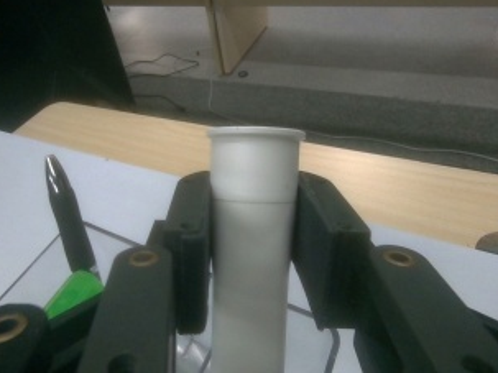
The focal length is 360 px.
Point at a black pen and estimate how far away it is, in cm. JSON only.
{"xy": [61, 194], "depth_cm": 15.5}
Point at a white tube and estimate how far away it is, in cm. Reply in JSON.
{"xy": [255, 150], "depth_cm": 7.5}
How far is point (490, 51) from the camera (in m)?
1.583
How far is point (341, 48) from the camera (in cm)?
180.7
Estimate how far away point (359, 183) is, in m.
0.322
